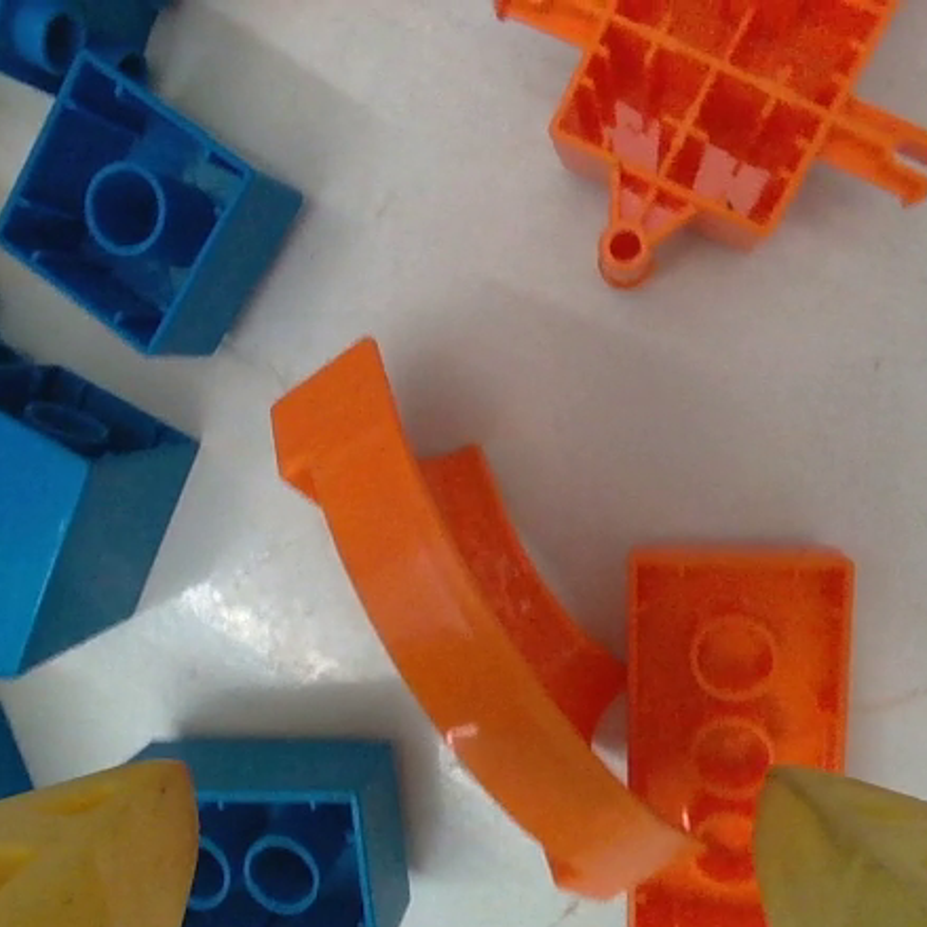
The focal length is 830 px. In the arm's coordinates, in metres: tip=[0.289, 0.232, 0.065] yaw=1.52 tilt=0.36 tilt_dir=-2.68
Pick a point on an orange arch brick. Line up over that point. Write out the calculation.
Orange arch brick: pixel (514, 685)
Where the gripper would land: (484, 782)
Gap right in the image: about 0.004 m
Gap up in the image: about 0.012 m
Image right, in the arm's axes = (cos(yaw), sin(yaw)) = (cos(1.52), sin(1.52)) = (0.051, 0.999)
Image up, in the arm's axes = (-sin(yaw), cos(yaw)) = (-0.999, 0.051)
Move = gap right * image right + gap up * image up = 0.004 * (0.051, 0.999) + 0.012 * (-0.999, 0.051) = (-0.012, 0.005) m
New position = tip + move = (0.289, 0.232) + (-0.012, 0.005) = (0.277, 0.237) m
Length of the move = sqrt((-0.012)^2 + 0.005^2) = 0.013 m
Already lined up (within 0.02 m)? 0.013 < 0.02, so yes
